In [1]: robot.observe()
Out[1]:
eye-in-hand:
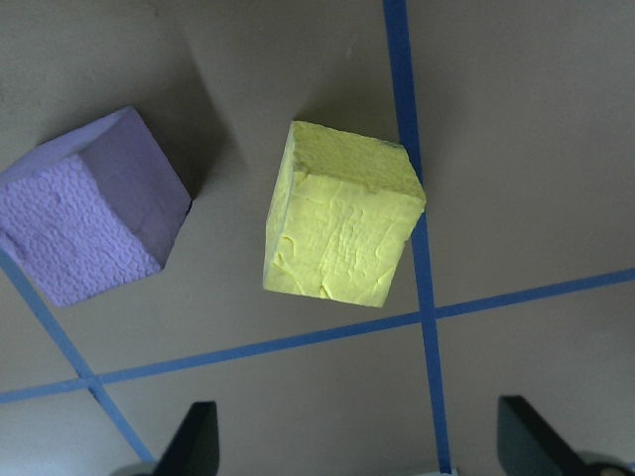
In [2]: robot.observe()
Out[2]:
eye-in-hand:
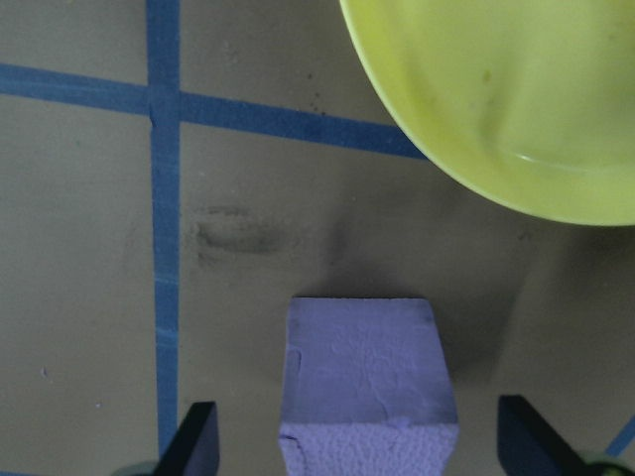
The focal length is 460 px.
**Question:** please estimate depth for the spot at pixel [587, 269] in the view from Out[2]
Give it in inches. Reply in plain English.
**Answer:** Around 7.3 inches.

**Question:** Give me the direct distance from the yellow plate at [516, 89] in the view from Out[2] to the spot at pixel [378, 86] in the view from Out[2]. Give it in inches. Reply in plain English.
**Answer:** Straight line: 1.9 inches.

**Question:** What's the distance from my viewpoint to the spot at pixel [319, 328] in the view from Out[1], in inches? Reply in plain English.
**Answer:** About 12.1 inches from the camera.

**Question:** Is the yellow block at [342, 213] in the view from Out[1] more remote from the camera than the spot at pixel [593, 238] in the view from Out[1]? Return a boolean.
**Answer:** False

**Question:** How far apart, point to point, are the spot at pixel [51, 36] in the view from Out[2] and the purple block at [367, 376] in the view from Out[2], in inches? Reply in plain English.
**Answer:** About 5.9 inches apart.

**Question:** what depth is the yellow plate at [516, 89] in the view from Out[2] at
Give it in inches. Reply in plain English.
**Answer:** 5.7 inches from the camera.

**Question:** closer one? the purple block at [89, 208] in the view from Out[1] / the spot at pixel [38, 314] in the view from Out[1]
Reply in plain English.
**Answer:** The purple block at [89, 208] in the view from Out[1].

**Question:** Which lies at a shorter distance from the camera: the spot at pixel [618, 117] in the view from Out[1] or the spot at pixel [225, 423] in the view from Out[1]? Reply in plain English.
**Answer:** I'd say the spot at pixel [618, 117] in the view from Out[1].

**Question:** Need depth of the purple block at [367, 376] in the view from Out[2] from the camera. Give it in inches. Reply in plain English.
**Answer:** I'd say 6.2 inches.

